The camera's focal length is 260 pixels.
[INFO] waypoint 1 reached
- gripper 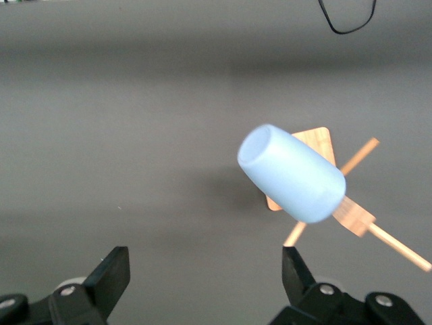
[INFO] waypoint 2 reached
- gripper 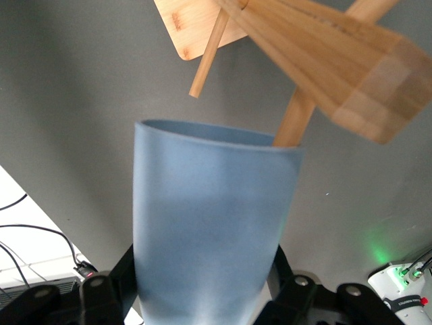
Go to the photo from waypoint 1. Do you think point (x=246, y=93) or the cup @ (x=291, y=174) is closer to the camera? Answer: The cup @ (x=291, y=174).
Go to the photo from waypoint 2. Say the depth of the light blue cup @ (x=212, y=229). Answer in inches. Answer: 3.9 inches.
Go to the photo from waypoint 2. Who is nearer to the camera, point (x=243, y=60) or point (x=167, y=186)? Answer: Point (x=167, y=186).
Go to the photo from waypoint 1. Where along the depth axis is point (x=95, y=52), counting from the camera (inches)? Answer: 24.0 inches.
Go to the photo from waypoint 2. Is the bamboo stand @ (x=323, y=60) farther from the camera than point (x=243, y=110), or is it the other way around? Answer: Point (x=243, y=110).
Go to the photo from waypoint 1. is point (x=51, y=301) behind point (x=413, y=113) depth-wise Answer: Nope.
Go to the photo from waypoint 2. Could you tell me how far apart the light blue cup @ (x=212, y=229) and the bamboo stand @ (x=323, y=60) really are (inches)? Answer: 2.7 inches.
